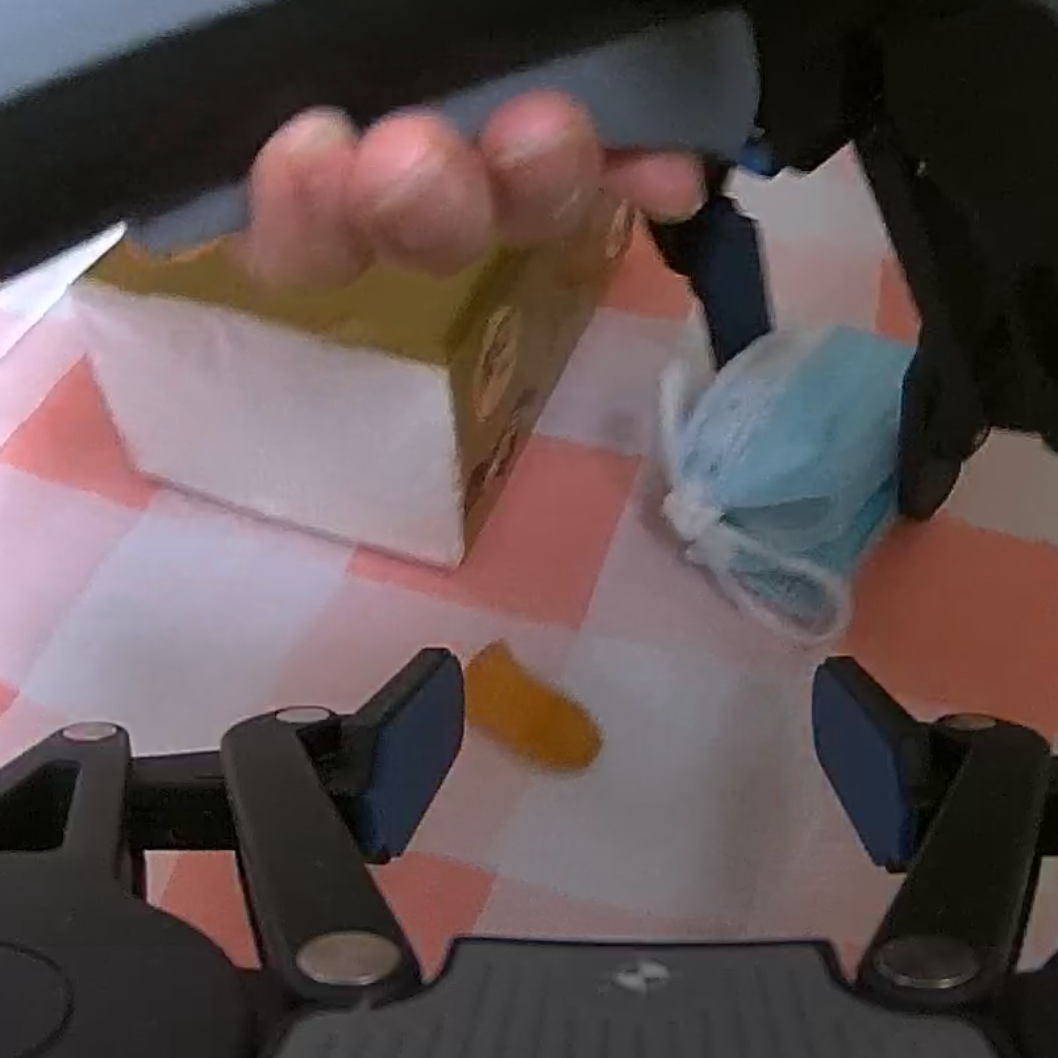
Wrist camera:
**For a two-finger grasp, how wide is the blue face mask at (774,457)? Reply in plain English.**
The physical width of the blue face mask at (774,457) comes out to 5.4 cm.

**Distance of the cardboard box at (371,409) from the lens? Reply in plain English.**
Relative to the camera, the cardboard box at (371,409) sits at a depth of 18.6 cm.

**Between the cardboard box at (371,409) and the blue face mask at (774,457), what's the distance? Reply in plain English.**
Going straight from the cardboard box at (371,409) to the blue face mask at (774,457) covers 8.7 cm.

